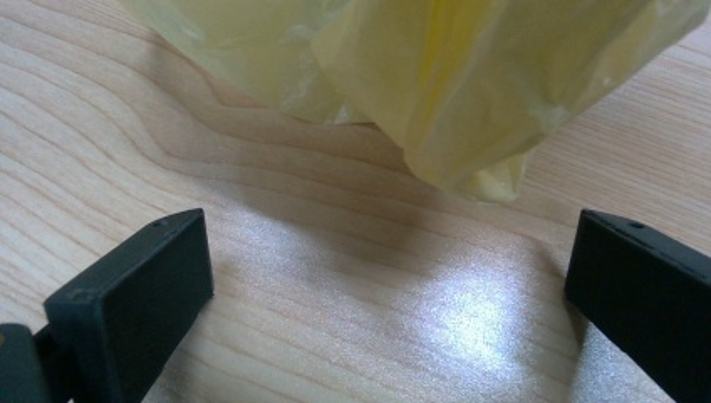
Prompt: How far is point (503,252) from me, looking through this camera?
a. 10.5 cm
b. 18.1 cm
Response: a.

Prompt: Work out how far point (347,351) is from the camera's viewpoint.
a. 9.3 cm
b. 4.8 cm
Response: a.

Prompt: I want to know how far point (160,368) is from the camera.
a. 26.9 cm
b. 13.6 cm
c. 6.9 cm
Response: c.

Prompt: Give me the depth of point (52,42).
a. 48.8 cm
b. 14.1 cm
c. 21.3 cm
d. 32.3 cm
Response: b.

